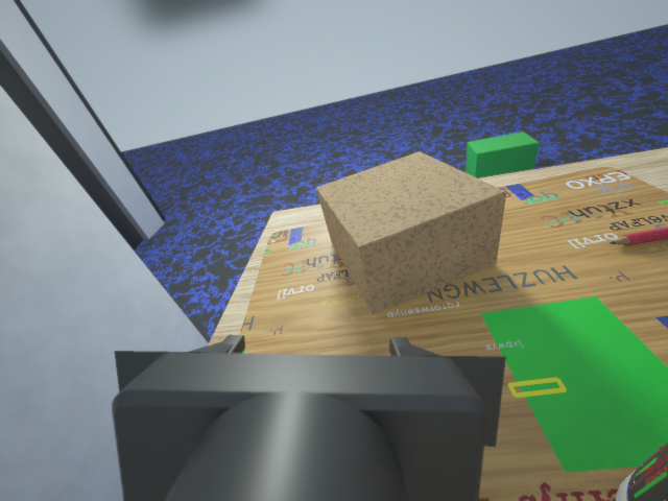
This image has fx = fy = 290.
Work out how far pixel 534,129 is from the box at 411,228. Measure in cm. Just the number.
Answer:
229.6
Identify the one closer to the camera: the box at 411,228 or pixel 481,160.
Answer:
box at 411,228
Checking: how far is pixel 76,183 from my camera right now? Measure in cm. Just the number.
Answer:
48.3
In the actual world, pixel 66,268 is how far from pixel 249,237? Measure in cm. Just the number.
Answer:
120.9
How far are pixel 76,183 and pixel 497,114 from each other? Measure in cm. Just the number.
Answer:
274.3
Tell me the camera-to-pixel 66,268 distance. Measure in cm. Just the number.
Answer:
45.2
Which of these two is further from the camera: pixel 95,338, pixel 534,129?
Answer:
pixel 534,129
